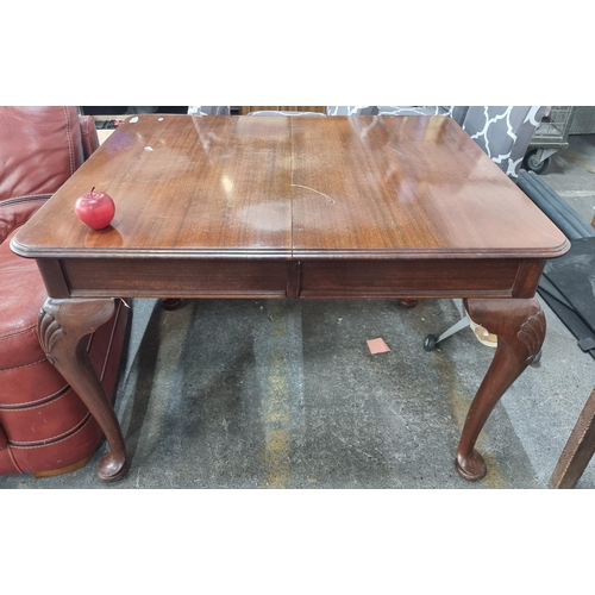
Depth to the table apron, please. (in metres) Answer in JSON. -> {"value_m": 1.24}
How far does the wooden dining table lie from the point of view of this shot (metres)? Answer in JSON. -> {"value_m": 1.22}
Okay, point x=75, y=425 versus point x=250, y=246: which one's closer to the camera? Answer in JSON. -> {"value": "point x=250, y=246"}
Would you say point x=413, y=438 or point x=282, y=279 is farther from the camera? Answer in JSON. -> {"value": "point x=413, y=438"}
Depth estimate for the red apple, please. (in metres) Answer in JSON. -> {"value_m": 1.19}
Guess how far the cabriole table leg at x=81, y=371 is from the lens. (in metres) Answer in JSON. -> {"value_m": 1.34}
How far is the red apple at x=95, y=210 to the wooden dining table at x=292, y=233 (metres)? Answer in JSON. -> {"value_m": 0.39}
